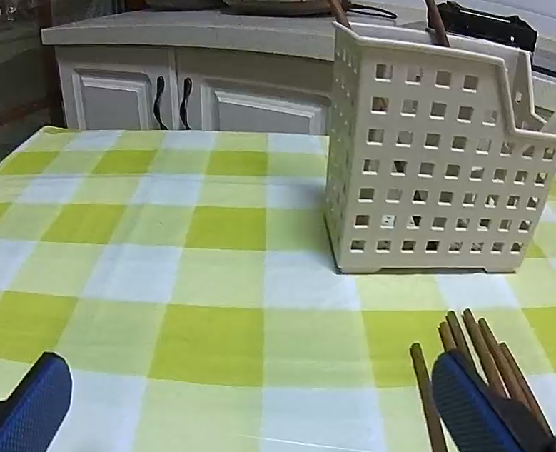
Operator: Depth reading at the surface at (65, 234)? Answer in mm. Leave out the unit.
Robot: 307
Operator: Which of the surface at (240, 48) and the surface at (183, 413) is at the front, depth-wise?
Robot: surface at (183, 413)
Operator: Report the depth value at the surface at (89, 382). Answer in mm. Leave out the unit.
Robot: 197
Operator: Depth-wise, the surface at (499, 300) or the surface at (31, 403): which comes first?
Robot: surface at (31, 403)
